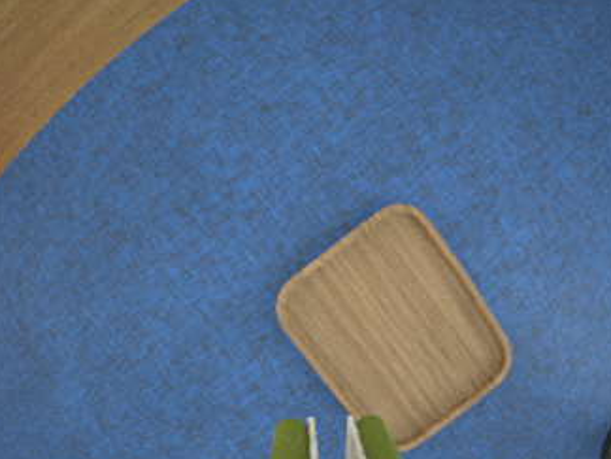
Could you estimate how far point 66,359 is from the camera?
That's 39.3 cm.
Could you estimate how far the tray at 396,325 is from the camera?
That's 38.5 cm.
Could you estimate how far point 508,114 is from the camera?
That's 39.6 cm.
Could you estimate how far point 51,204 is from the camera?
That's 40.2 cm.
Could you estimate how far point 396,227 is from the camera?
That's 38.9 cm.
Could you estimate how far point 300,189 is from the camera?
That's 39.6 cm.
